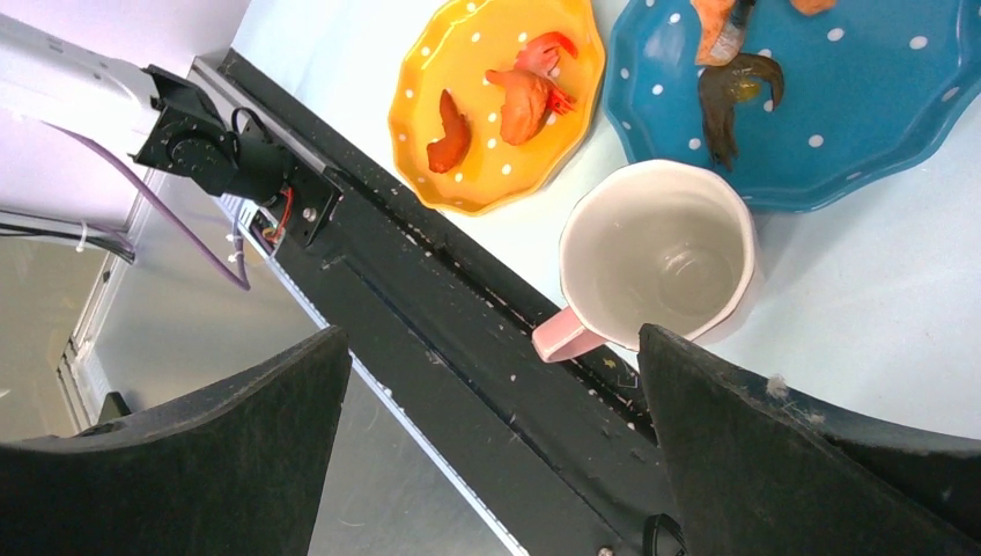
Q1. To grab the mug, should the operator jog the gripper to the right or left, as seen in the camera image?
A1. Right

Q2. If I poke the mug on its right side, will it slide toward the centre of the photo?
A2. Yes

